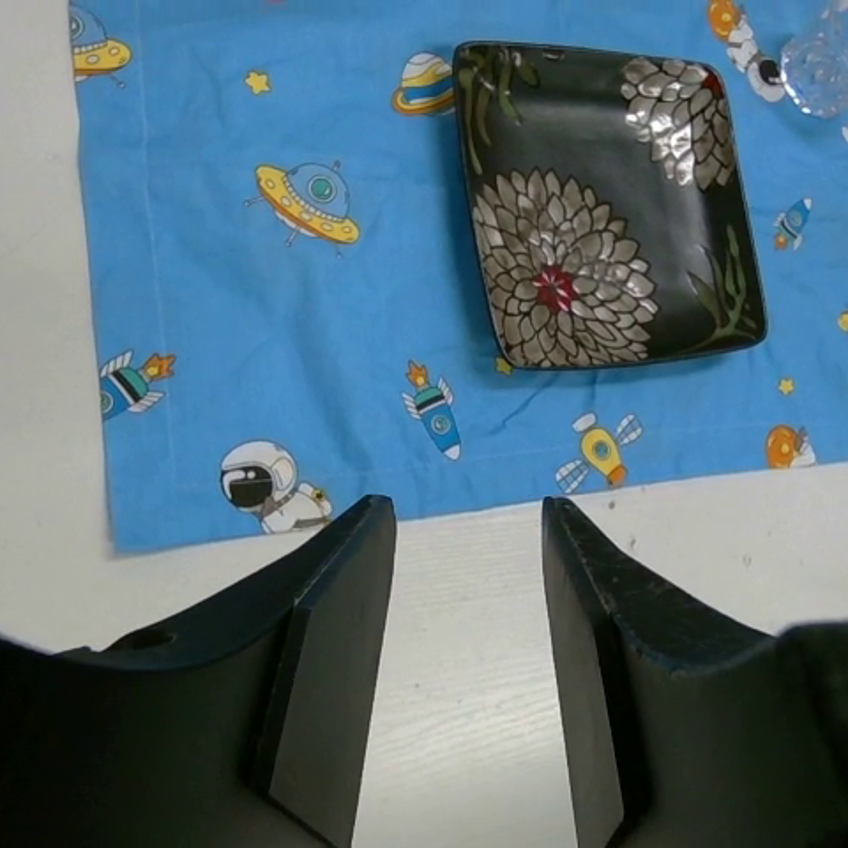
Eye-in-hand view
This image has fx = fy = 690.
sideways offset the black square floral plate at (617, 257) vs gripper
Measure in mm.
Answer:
84 mm right
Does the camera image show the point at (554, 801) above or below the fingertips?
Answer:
below
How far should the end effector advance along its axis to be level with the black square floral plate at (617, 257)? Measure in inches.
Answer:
10.6 in
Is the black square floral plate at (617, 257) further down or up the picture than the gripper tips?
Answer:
up
